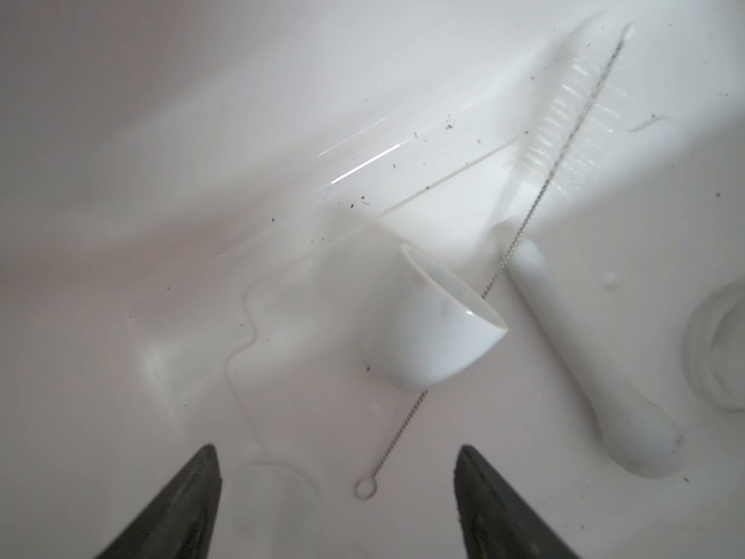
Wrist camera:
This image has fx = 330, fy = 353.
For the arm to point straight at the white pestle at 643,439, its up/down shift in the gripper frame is 30 mm down.
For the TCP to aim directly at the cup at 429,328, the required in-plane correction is 29 mm to the right and 32 mm up.
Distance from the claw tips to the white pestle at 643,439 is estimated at 137 mm.
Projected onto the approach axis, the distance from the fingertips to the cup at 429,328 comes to 19 mm.
